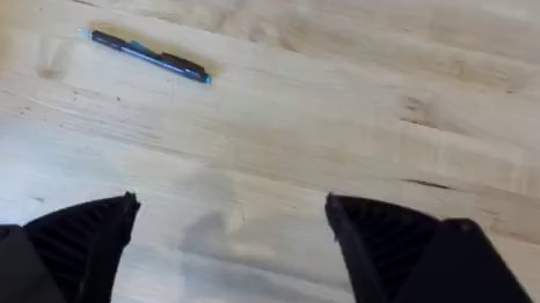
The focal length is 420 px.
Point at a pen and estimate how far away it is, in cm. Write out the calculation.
Location: (167, 60)
Edge pixels: (88, 30), (209, 78)
Size in pixels = sqrt((209 - 88)^2 + (78 - 30)^2) = 130 px
Physical size ≈ 13.8 cm
Depth = focal length * physical size / size in pixels = 420 * 13.8 / 130 = 44.6 cm
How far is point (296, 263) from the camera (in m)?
0.420
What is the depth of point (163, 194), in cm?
42.6
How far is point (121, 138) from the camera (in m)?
0.431
